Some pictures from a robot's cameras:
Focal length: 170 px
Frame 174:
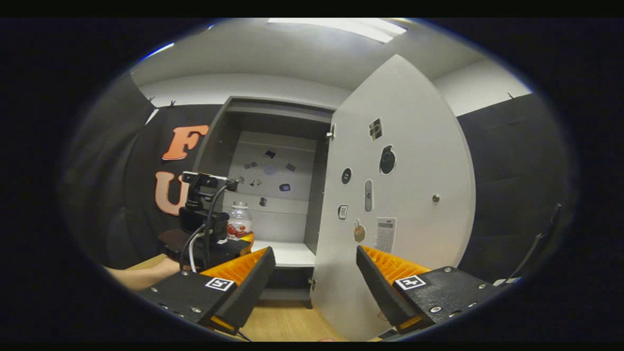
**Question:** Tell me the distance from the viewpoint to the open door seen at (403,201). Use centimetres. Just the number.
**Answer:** 18

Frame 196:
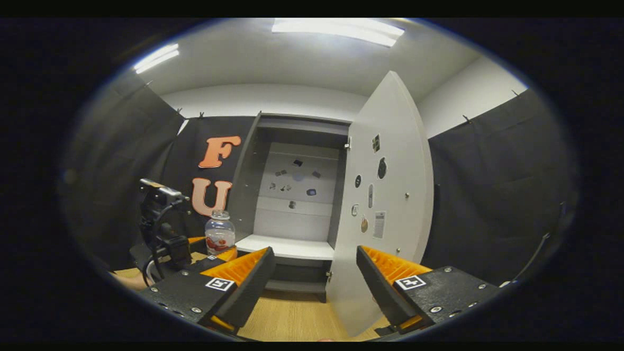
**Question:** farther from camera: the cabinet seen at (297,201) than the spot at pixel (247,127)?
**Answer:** No.

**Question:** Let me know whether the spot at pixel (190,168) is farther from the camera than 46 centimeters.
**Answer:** Yes.

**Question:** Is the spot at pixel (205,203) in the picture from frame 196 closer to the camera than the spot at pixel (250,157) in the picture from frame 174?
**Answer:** No.

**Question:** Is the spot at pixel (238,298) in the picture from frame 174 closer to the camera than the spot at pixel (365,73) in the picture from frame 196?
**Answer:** Yes.

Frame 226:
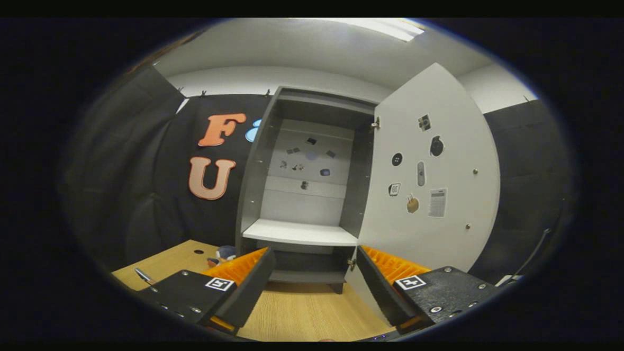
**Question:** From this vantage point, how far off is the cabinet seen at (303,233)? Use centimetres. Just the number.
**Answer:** 59

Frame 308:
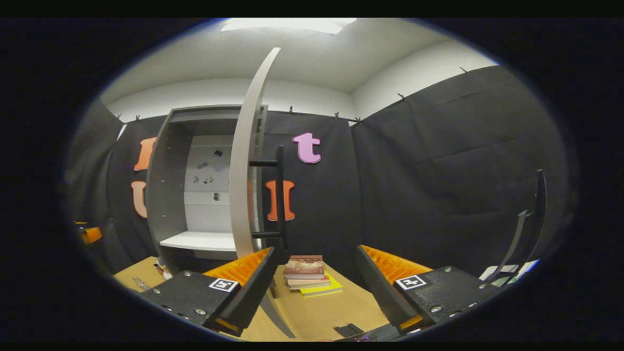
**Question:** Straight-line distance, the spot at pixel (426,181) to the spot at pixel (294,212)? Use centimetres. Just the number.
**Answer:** 79

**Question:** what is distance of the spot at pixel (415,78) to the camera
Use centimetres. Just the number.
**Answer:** 128

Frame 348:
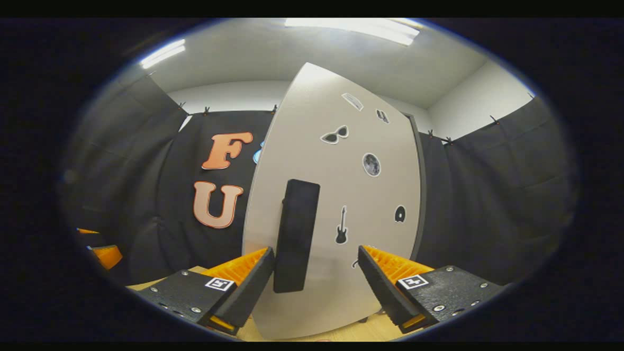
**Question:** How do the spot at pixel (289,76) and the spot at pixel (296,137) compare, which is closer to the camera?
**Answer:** spot at pixel (296,137)

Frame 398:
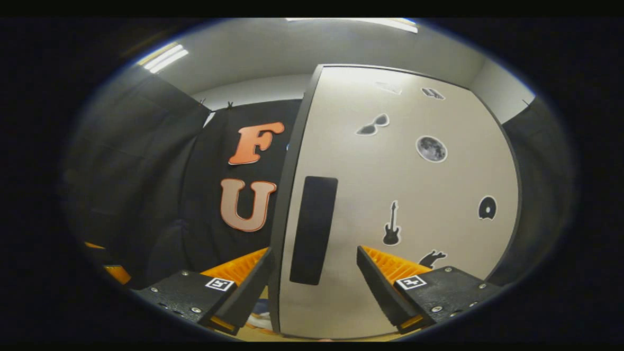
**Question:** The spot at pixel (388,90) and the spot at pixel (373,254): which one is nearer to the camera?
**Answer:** spot at pixel (373,254)

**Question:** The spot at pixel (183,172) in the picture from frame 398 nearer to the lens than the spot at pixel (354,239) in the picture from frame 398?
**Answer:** No.

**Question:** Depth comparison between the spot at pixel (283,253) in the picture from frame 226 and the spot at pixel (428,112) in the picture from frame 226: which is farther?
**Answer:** spot at pixel (283,253) in the picture from frame 226

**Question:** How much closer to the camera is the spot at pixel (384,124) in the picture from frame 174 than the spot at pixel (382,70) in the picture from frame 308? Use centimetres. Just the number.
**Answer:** 147

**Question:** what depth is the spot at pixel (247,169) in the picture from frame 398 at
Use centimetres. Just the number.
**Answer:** 79

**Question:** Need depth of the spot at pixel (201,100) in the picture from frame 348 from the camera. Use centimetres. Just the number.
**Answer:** 168

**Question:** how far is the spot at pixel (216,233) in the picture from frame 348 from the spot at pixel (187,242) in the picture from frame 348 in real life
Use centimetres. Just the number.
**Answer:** 23

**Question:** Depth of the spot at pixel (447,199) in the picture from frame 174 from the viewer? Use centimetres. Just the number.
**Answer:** 12

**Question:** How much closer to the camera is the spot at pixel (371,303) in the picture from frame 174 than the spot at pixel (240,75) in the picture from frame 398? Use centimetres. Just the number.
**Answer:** 155

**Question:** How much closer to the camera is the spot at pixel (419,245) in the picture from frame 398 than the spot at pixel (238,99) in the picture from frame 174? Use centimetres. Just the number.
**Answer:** 36

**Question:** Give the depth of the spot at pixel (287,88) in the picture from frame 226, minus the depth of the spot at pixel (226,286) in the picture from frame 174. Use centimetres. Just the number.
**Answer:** 50

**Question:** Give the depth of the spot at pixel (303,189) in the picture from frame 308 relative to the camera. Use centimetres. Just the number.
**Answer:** 105

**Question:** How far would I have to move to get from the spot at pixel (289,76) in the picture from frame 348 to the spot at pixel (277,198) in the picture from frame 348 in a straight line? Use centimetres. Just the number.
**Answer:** 222

